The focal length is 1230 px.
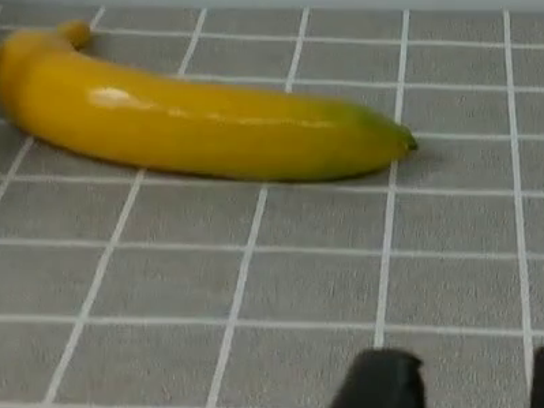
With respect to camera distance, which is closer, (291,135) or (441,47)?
(291,135)

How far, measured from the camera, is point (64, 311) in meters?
0.417

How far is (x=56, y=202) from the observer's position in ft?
1.537

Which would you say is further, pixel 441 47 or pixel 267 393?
pixel 441 47

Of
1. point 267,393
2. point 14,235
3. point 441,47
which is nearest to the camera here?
point 267,393

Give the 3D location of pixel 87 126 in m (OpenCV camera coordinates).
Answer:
(-0.068, -0.029, 0.475)

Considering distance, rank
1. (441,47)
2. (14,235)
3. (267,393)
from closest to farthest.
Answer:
1. (267,393)
2. (14,235)
3. (441,47)

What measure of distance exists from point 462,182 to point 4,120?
18.9 cm

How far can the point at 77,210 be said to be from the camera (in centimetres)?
46.3

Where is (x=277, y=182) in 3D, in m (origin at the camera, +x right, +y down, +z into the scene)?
(0.002, -0.008, 0.470)

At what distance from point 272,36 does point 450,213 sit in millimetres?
162

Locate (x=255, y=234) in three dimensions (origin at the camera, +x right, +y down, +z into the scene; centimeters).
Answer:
(-0.6, 1.1, 44.5)

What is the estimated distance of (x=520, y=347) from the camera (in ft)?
1.273

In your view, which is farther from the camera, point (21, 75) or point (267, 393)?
point (21, 75)

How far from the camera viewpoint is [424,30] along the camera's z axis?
1.872 feet

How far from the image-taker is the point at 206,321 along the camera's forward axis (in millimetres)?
408

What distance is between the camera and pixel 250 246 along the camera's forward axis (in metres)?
0.439

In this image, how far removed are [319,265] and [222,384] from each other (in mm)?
63

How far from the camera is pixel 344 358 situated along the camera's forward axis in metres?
0.389

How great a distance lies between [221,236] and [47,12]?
20.5 centimetres

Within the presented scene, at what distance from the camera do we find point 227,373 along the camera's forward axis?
388 mm

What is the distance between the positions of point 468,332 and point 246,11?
9.91 inches
